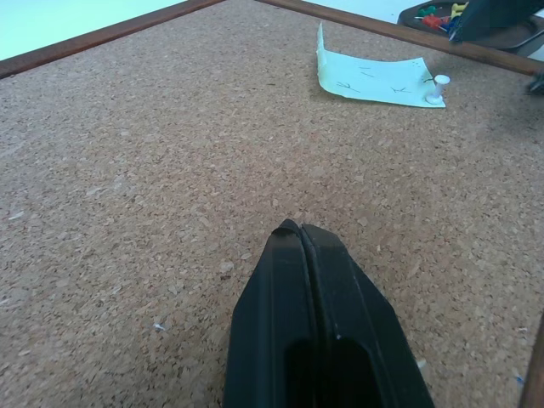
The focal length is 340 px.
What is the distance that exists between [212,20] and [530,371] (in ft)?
0.855

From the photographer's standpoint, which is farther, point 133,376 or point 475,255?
point 475,255

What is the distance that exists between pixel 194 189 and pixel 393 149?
0.276 ft

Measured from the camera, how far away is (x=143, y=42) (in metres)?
0.213

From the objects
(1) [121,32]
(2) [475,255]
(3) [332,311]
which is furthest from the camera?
(1) [121,32]

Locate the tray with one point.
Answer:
(507, 36)

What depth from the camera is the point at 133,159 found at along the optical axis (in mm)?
135

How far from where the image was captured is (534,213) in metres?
0.118

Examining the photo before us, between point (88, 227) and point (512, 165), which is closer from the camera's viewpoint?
point (88, 227)

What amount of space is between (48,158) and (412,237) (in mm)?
144

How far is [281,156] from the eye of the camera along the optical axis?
0.450ft

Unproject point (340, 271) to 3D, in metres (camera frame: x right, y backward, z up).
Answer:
(0.015, -0.075, -0.014)

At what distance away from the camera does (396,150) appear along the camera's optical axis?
0.141 m

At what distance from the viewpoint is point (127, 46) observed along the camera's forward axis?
0.689ft

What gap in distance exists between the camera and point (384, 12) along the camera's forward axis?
0.278m

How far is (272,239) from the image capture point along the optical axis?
0.302 ft

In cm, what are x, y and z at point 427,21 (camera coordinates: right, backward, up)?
(11.2, -23.8, 13.6)

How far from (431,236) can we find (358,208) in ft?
0.084
